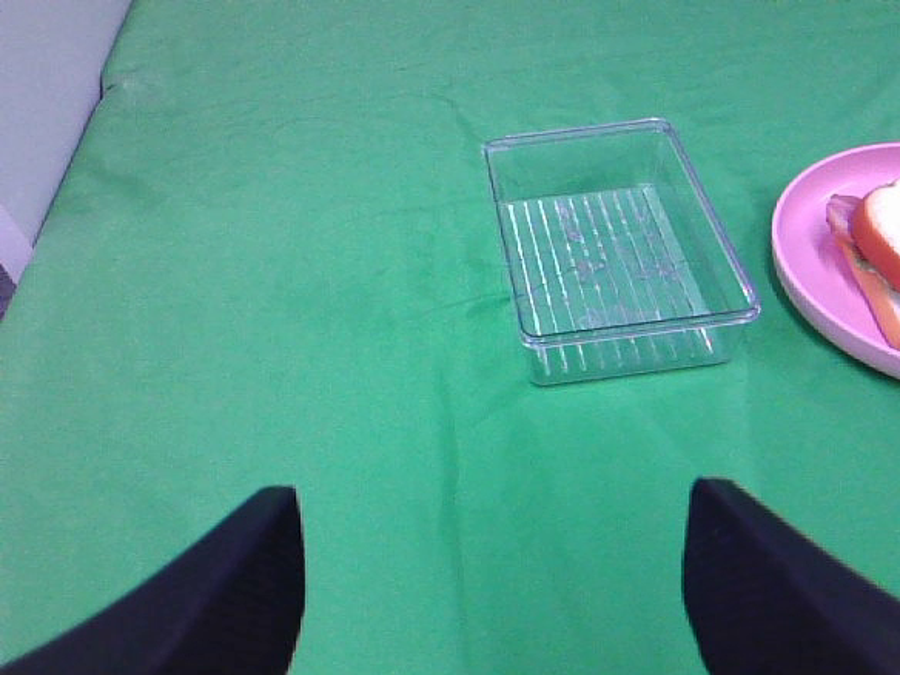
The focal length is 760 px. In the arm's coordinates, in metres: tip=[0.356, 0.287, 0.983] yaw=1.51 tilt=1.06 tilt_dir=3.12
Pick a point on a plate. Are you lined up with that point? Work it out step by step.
Plate: pixel (812, 270)
Where the gripper would land if lowered straight down: below the image
Gap right in the image ≈ 0.200 m
Gap up in the image ≈ 0.294 m
Image right, in the arm's axes = (cos(yaw), sin(yaw)) = (cos(1.51), sin(1.51)) = (0.061, 0.998)
Image up, in the arm's axes = (-sin(yaw), cos(yaw)) = (-0.998, 0.061)
Move = gap right × image right + gap up × image up = 0.200 × (0.061, 0.998) + 0.294 × (-0.998, 0.061) = (-0.281, 0.218) m
Target = tip + move = (0.356, 0.287) + (-0.281, 0.218) = (0.075, 0.505) m
Distance to move = √((-0.281)² + 0.218²) = 0.356 m
Lined up (within 0.02 m)? 0.356 ≥ 0.02, so no
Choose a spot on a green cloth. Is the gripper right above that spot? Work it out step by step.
Green cloth: pixel (262, 299)
Where the gripper would land if lowered straight down: below the image
Gap right in the image ≈ -0.159 m
Gap up in the image ≈ 0.288 m
Image right, in the arm's axes = (cos(yaw), sin(yaw)) = (cos(1.51), sin(1.51)) = (0.061, 0.998)
Image up, in the arm's axes = (-sin(yaw), cos(yaw)) = (-0.998, 0.061)
Move = gap right × image right + gap up × image up = -0.159 × (0.061, 0.998) + 0.288 × (-0.998, 0.061) = (-0.297, -0.141) m
Target = tip + move = (0.356, 0.287) + (-0.297, -0.141) = (0.059, 0.146) m
Distance to move = √((-0.297)² + (-0.141)²) = 0.329 m
Lined up (within 0.02 m)? 0.329 ≥ 0.02, so no
